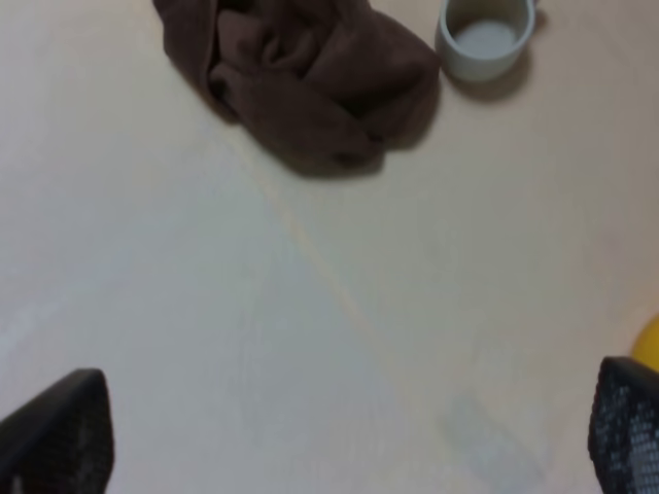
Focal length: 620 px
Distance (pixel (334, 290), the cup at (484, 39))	18.3 cm
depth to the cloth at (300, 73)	35.6 cm
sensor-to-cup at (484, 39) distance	39.1 cm
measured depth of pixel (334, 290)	38.5 cm
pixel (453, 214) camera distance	38.6 cm
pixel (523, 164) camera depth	38.5 cm
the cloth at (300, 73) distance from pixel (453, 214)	12.6 cm
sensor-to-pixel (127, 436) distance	37.9 cm
